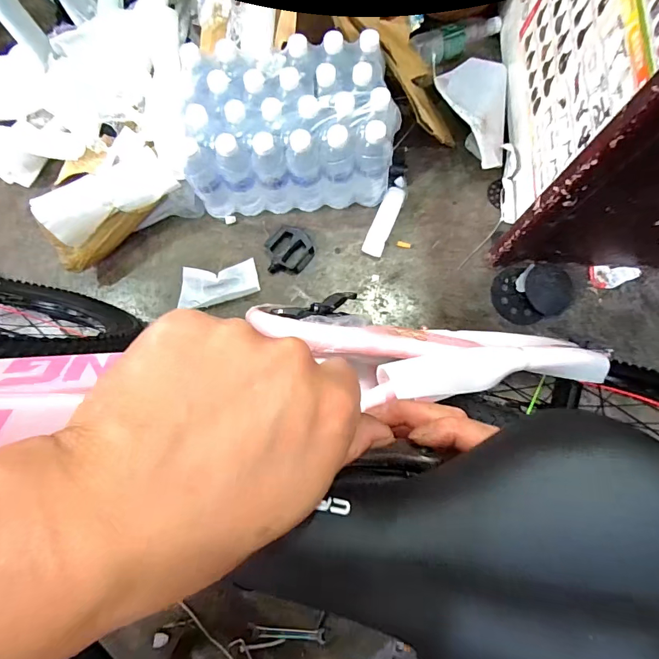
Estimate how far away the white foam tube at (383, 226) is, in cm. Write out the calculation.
Opposite edges: (398, 187), (369, 256)
True size ≈ 15.6 cm
Size in pixels = √((398 - 369)² + (256 - 187)²) = 75 px
Focal length ≈ 410 px
Depth = focal length · true size / size in pixels = 410 · 15.6 / 75 = 85.3 cm
